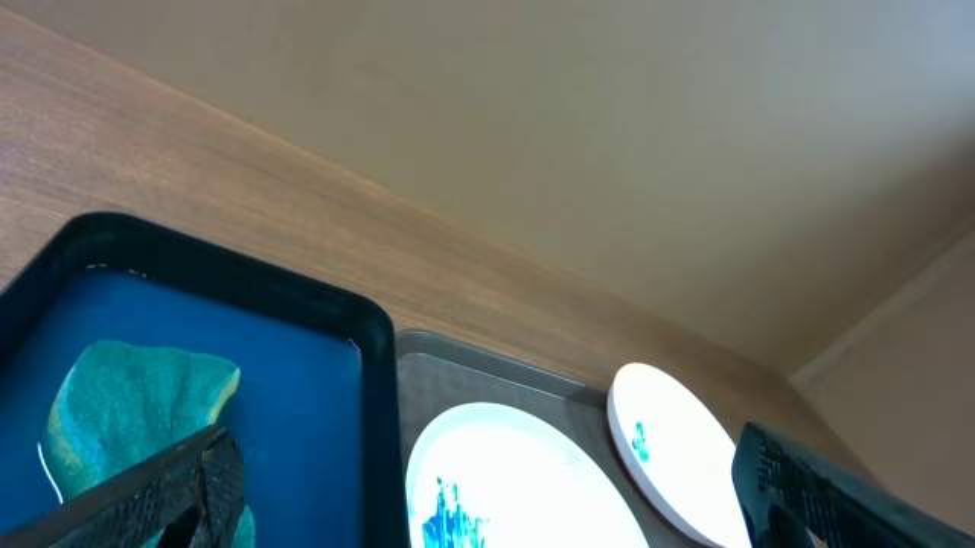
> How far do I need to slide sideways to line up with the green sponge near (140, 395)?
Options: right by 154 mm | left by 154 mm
left by 154 mm
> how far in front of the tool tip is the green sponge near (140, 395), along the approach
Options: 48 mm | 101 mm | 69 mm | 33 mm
101 mm
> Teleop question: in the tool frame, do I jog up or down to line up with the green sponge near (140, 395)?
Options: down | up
down
